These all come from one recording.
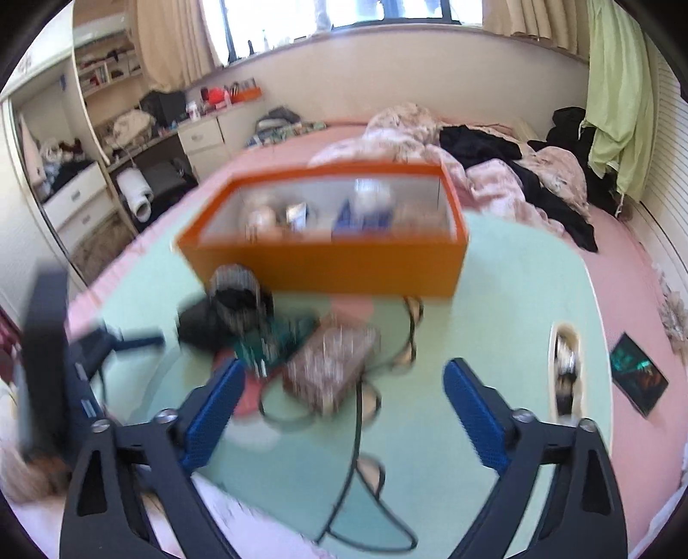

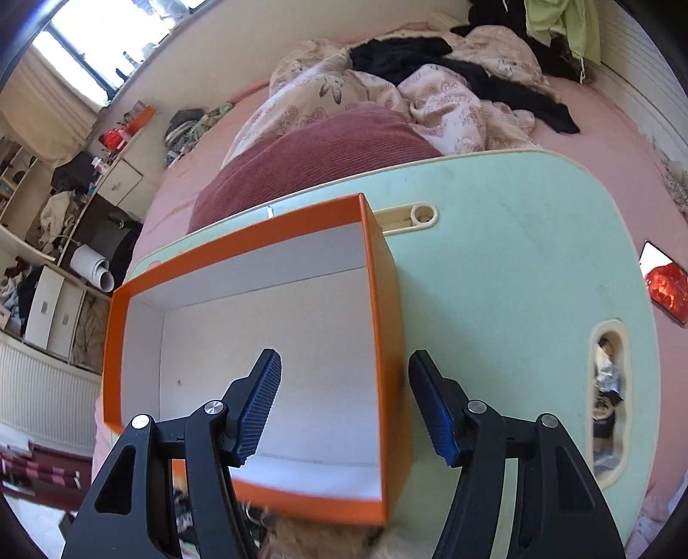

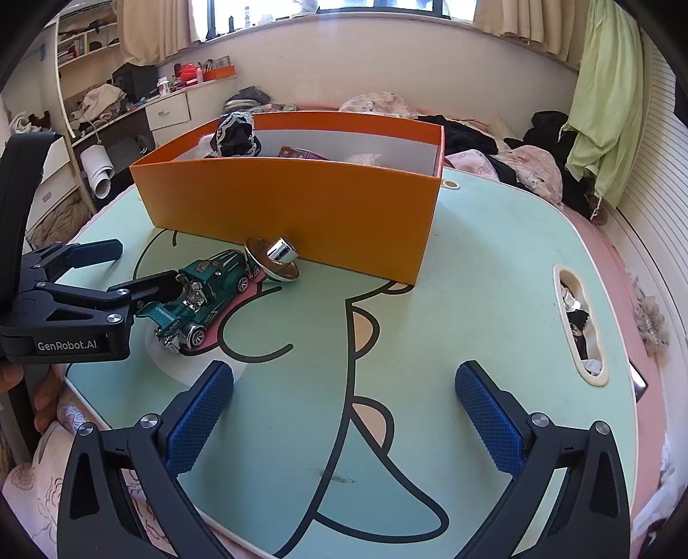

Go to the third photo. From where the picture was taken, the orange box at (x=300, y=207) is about 5.4 in away.
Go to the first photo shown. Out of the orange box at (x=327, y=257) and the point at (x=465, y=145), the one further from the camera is the point at (x=465, y=145).
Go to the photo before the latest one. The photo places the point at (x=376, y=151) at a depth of 9.1 in.
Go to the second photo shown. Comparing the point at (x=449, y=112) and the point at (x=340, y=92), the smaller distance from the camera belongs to the point at (x=449, y=112).
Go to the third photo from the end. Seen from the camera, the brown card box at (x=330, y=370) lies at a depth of 5.9 in.
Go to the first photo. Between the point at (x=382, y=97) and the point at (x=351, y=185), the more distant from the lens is the point at (x=382, y=97).
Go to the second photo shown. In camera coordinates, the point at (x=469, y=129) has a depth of 11.5 in.
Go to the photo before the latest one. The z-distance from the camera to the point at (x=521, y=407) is 4.2 in.
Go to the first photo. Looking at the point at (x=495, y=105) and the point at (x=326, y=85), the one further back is the point at (x=326, y=85).
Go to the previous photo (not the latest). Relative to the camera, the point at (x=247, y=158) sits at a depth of 12.1 in.
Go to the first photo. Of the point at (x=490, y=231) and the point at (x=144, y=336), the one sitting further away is the point at (x=490, y=231).
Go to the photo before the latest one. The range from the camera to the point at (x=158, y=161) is 38.3 in.
